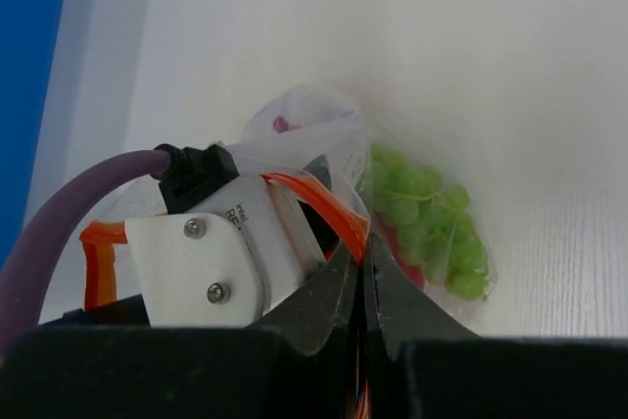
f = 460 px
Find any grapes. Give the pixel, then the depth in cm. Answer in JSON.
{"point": [427, 215], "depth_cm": 31.3}
